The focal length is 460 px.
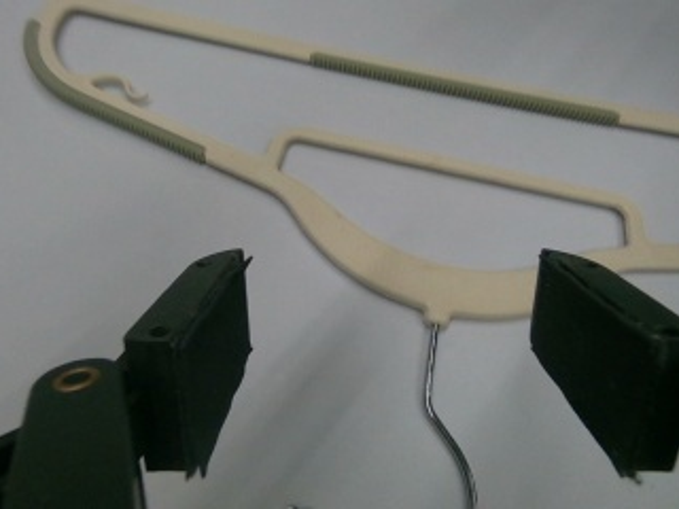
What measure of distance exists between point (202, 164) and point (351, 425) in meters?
0.12

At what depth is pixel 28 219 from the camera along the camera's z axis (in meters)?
0.17

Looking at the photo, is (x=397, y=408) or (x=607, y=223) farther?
(x=607, y=223)

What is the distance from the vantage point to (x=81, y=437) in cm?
5.5

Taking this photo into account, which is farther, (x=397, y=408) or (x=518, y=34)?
(x=518, y=34)

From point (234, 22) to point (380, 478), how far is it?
22.3 cm

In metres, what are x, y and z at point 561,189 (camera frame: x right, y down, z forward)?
(0.093, -0.027, 0.192)

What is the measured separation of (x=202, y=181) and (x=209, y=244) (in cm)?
3.0

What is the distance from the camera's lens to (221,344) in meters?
0.08

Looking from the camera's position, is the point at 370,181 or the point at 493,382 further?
the point at 370,181

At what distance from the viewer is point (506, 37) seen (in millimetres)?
246

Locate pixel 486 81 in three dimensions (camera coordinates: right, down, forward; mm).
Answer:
(72, -85, 224)

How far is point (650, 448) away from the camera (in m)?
0.07

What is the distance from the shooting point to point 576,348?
0.09 m

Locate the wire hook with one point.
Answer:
(429,410)

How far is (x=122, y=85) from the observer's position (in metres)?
0.21

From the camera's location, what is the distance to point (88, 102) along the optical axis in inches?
7.77

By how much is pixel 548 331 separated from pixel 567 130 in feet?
0.50
